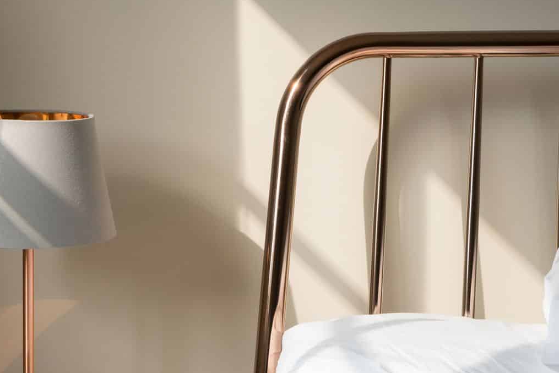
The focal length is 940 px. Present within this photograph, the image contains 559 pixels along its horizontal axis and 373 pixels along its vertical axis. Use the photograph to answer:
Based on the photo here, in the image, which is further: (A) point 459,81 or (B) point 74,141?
(A) point 459,81

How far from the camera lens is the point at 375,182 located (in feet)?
5.56

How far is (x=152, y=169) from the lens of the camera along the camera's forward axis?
168 centimetres

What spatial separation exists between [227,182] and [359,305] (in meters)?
0.33

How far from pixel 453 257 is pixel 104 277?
25.1 inches

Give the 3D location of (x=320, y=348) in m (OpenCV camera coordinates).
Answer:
(0.06, 0.24, 1.35)

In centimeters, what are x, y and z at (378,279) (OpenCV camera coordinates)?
(17, 16, 163)

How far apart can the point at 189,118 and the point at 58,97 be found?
24cm

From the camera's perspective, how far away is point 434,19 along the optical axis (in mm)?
1679

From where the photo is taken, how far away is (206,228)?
1700mm

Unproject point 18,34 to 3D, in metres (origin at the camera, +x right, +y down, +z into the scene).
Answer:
(-0.46, -0.27, 1.65)

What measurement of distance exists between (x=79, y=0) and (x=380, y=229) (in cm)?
66

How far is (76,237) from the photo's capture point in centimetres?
138

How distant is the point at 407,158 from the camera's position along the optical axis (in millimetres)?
1697

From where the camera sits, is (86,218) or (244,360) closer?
(86,218)

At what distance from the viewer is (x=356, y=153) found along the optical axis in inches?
66.6

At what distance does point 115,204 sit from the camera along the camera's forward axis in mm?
1688

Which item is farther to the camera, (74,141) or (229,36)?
(229,36)

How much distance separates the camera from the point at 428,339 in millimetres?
1360

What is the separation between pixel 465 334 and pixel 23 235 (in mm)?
662

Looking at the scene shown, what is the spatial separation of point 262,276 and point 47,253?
40cm
